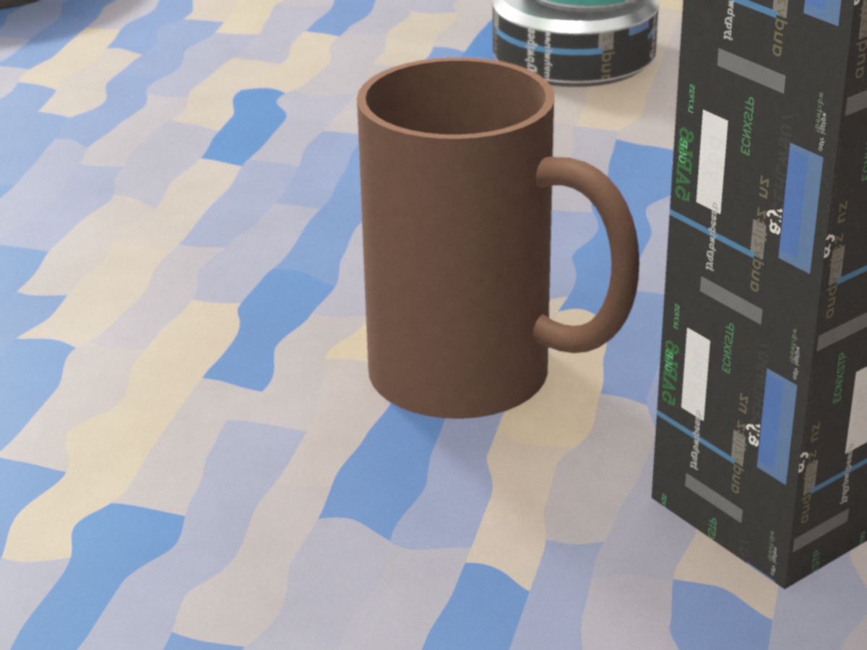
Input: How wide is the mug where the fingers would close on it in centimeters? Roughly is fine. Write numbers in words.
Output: Ten centimetres
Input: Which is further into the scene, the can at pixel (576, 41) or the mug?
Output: The can
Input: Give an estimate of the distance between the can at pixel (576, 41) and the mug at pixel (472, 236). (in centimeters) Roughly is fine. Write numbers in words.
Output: Thirty centimetres
